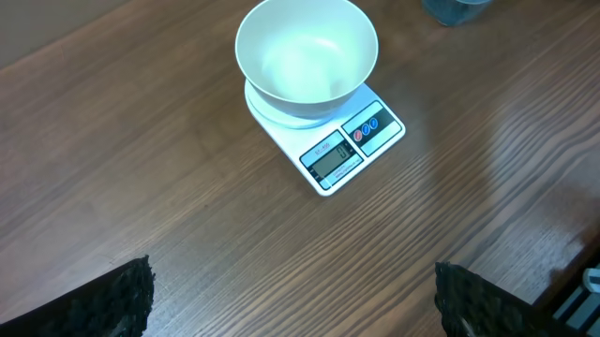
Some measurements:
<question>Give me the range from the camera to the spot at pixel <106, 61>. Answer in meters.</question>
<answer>Around 0.469 m.</answer>
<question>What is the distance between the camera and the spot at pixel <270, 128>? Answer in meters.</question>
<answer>Around 0.404 m.</answer>
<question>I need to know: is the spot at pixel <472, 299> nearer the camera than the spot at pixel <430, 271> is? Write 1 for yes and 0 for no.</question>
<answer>1</answer>
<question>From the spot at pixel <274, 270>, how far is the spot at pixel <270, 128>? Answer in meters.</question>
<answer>Around 0.180 m.</answer>
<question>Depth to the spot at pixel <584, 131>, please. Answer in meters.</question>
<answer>Around 0.427 m.</answer>
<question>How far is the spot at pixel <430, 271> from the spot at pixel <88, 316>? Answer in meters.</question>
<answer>Around 0.374 m.</answer>
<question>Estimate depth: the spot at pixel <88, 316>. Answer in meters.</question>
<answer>Around 0.068 m.</answer>
